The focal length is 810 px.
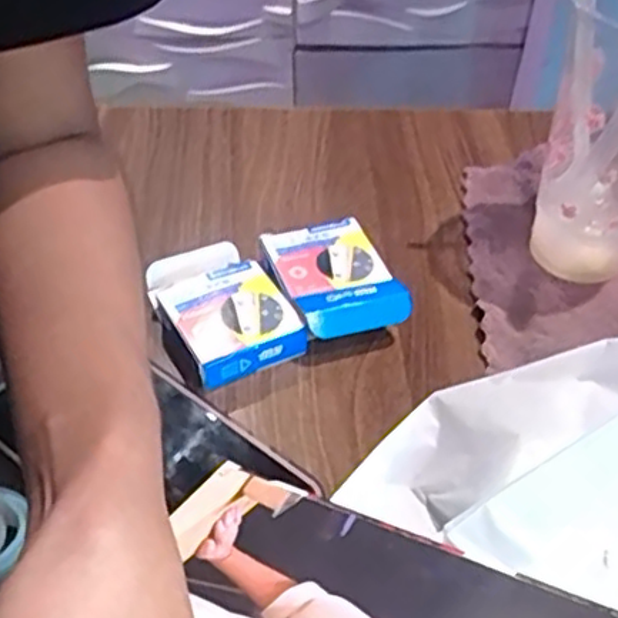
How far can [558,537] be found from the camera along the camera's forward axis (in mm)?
305

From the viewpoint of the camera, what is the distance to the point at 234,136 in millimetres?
581

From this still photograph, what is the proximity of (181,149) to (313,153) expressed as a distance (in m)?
0.09

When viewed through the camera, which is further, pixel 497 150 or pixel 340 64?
pixel 340 64

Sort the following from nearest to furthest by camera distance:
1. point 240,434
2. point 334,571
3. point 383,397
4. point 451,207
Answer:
point 334,571 < point 240,434 < point 383,397 < point 451,207

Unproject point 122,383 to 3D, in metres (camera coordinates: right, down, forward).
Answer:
(-0.059, 0.024, 0.257)

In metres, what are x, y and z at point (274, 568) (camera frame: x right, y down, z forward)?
(-0.013, 0.098, 0.295)

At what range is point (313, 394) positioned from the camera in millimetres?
407

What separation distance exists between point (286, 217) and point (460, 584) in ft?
0.90

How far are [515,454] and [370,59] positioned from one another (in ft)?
4.77

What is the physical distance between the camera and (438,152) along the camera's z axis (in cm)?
57.2

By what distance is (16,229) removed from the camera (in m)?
0.32

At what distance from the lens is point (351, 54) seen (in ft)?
5.48

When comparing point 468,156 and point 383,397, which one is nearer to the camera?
point 383,397

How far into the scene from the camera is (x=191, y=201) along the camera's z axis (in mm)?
524

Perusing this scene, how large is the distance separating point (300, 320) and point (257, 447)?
0.08m

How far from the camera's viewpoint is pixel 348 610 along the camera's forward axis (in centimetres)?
28.1

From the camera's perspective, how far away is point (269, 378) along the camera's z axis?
414mm

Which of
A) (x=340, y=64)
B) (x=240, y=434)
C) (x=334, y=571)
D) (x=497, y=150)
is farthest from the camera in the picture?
(x=340, y=64)

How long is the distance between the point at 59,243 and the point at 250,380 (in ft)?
0.44

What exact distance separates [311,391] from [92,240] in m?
0.14

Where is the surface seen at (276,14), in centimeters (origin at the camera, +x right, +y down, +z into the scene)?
(-6.1, -56.3, 165.5)

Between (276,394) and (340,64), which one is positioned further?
(340,64)
